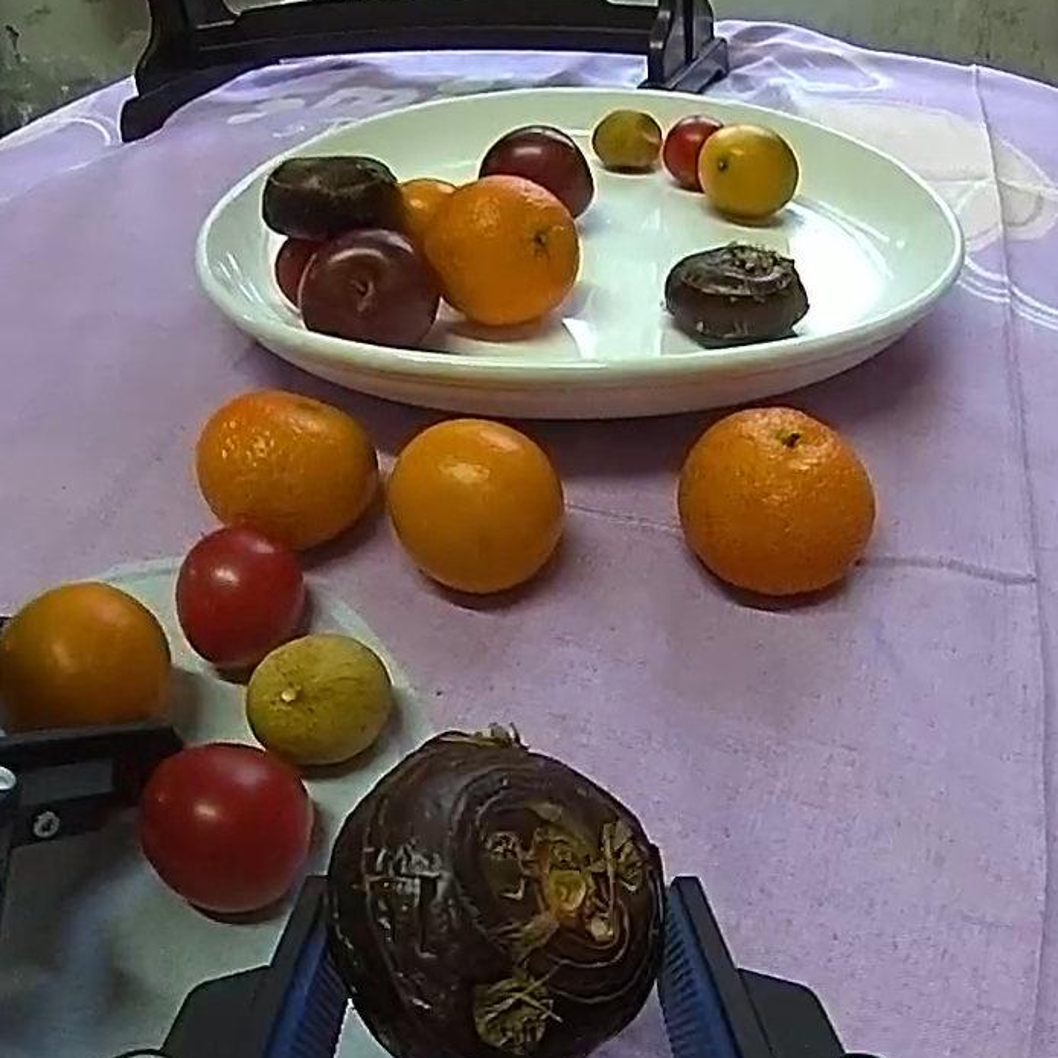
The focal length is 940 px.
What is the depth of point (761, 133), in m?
0.30
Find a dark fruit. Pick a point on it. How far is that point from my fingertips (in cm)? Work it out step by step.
Where the fingertips would meet: pixel (513, 924), depth ≈ 12.9 cm
Dark fruit: pixel (497, 910), depth ≈ 10.1 cm
Forward = object depth - fingertip depth = 10.1 - 12.9 = -2.8 cm
Right of the fingertips ≈ -0.2 cm
Down from the fingertips ≈ -1.0 cm
Distance = √(forward² + right² + down²) = √((-2.8)² + (-0.2)² + (-1.0)²) = 3.0 cm
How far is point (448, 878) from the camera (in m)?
0.10
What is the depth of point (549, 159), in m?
0.29
